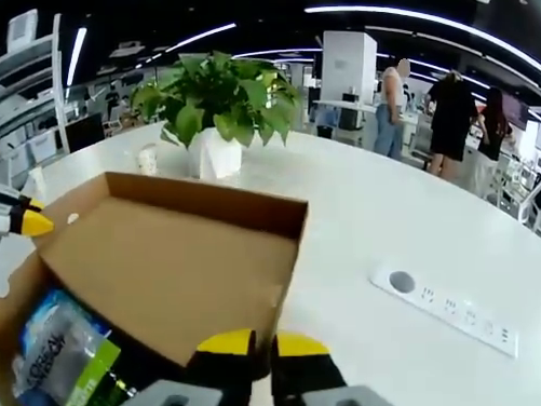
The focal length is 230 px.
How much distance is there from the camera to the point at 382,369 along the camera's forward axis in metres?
0.162

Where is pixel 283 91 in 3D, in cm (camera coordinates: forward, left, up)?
(44.3, -2.9, 23.9)

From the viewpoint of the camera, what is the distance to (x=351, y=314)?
0.742ft

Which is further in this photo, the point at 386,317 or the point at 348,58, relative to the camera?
the point at 348,58

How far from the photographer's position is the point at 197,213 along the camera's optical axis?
24.2 cm

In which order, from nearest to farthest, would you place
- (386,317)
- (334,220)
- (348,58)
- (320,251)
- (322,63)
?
1. (386,317)
2. (320,251)
3. (334,220)
4. (348,58)
5. (322,63)

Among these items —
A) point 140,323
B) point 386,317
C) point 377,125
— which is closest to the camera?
point 140,323

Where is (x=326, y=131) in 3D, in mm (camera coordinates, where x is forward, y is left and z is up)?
(3753, -981, 1264)

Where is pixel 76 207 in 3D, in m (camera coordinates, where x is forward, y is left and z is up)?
(0.221, 0.258, 0.001)

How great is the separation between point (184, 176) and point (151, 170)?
0.324ft

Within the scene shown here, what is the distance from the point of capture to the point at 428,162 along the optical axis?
233.4cm

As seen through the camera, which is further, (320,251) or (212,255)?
(320,251)

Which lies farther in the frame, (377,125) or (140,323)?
(377,125)

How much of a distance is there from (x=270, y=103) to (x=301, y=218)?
30.5cm

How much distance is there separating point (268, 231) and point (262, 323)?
0.102 m

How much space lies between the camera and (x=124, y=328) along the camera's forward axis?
0.118 meters

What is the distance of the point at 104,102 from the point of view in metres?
4.241

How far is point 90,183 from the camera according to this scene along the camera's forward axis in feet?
0.788

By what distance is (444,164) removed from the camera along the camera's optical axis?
1.924 meters

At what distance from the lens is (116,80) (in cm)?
426.1

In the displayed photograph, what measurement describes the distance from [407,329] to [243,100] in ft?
1.531

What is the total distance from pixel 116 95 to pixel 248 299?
6.468 m

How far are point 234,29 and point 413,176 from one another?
558.3cm
